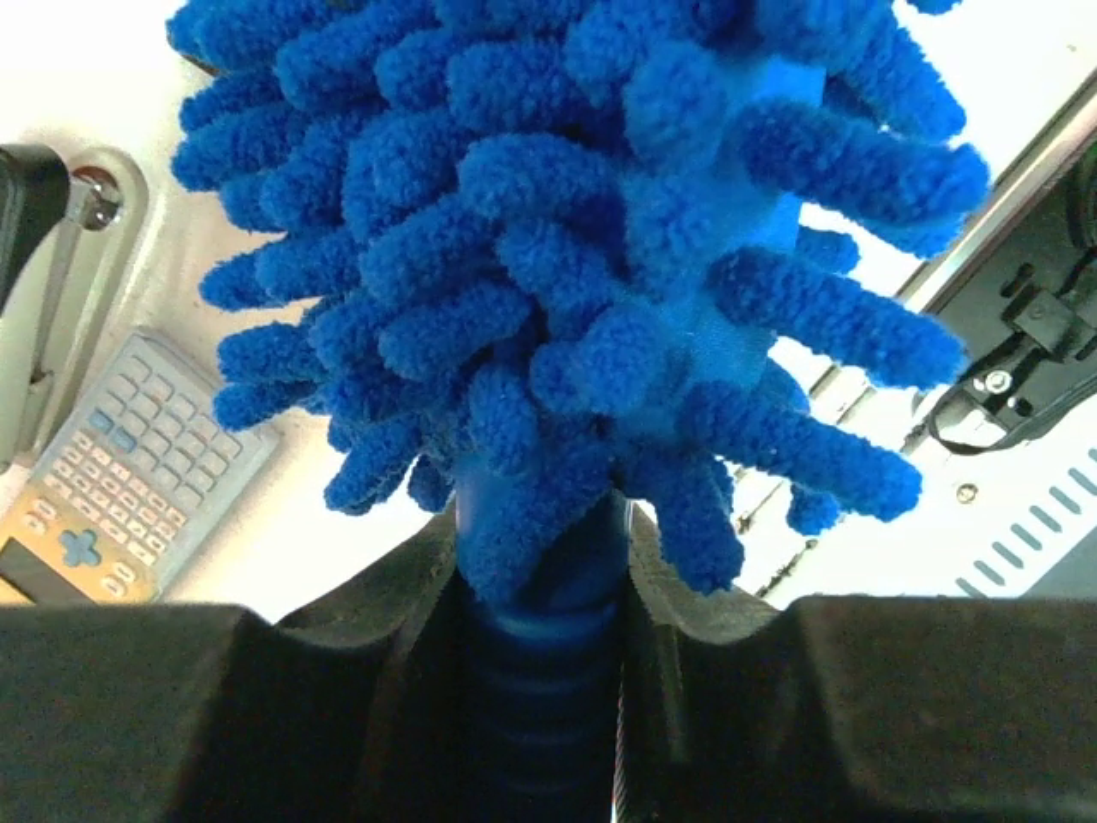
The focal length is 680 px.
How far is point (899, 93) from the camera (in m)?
0.07
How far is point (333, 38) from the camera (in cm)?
7.0
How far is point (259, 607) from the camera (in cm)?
32.7
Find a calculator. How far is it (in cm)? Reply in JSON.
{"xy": [139, 475], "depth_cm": 30.5}
